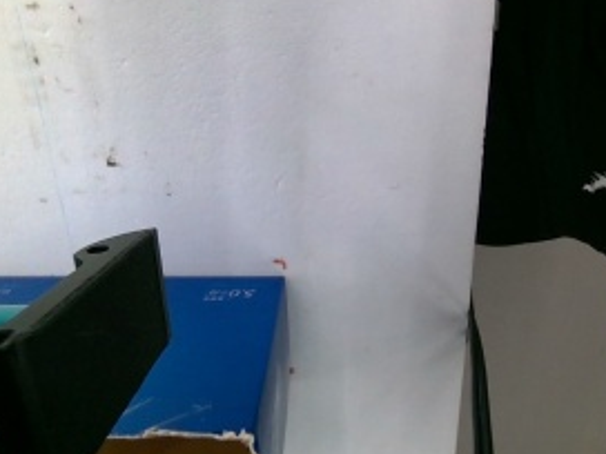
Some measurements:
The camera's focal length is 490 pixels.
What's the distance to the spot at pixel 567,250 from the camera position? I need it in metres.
Looks like 1.002 metres.

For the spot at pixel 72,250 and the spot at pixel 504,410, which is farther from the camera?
The farther one is the spot at pixel 504,410.

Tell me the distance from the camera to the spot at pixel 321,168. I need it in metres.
0.342 metres, roughly.

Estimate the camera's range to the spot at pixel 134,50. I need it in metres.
Its depth is about 0.323 metres.

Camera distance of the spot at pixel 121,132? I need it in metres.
0.341 metres, roughly.

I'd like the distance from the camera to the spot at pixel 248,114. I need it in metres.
It's roughly 0.333 metres from the lens.

